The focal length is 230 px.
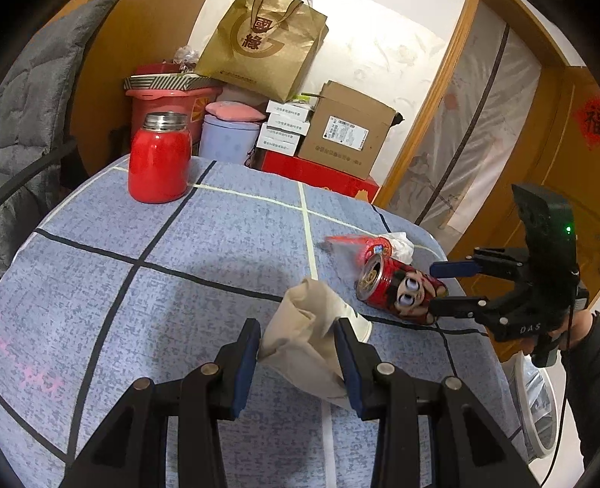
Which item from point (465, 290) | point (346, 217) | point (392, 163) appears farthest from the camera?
point (465, 290)

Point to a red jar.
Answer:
(159, 157)

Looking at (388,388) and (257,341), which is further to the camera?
(257,341)

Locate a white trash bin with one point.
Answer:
(536,409)

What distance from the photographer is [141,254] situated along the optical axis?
171 millimetres

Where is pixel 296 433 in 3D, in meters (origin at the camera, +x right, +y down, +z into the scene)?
(-0.002, 0.112, 0.106)

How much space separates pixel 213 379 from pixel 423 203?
145.5 cm

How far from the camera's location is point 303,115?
613 millimetres

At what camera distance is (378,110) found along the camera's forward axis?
0.61m

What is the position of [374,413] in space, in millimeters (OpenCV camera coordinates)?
(25, 54, 58)

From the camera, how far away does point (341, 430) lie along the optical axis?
114 mm

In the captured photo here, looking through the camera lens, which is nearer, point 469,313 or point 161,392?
point 161,392

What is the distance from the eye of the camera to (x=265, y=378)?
130mm

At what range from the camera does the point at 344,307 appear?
0.12 meters

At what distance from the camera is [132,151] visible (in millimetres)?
203

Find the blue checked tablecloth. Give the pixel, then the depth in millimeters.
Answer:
(168,279), 163 millimeters

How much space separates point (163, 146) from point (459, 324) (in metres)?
0.42

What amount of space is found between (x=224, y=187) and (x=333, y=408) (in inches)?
11.60

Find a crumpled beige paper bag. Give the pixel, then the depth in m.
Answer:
[309, 328], 0.093 m

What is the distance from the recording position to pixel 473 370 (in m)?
0.18

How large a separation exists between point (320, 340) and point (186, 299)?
4.28 inches
